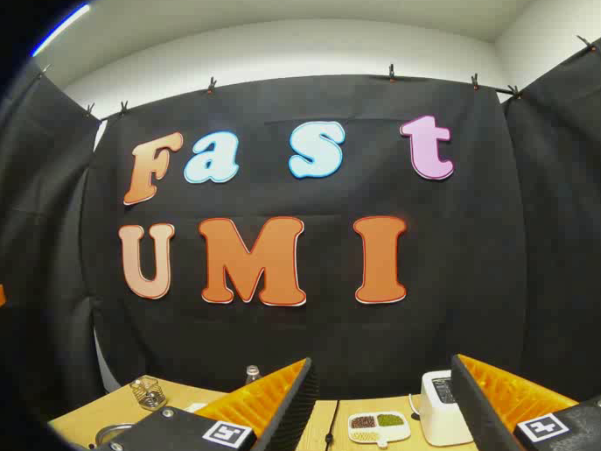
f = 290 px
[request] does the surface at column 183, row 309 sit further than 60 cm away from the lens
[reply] yes
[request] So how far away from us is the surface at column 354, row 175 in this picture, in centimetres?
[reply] about 90.0 cm
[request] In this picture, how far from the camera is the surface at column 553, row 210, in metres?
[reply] about 0.654 m
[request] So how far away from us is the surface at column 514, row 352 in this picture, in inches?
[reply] about 27.1 in
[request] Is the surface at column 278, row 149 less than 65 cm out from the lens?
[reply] no
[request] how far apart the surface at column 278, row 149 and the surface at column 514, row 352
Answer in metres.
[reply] about 1.208 m
